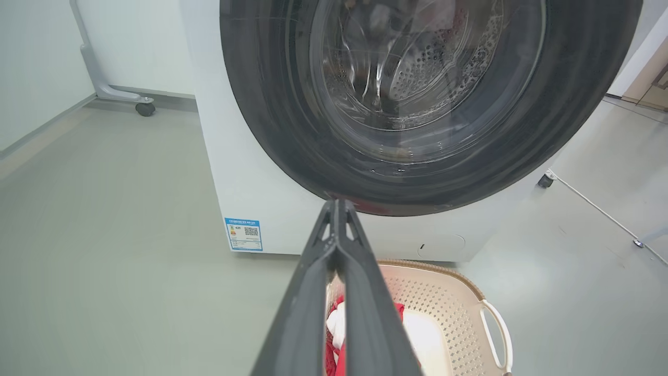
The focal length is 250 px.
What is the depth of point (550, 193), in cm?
108.0
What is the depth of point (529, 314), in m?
0.635
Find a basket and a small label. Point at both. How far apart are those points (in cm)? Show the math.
Basket: pixel (441, 298), depth ≈ 52.3 cm
Small label: pixel (242, 227), depth ≈ 54.1 cm
Offset across the image ≈ 44.4 cm
Depth offset = 54.1 − 52.3 = 1.8 cm
Distance = √(offset across the image² + depth offset²) = √(44.4² + 1.8²) = 44.4 cm
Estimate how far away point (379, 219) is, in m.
0.533
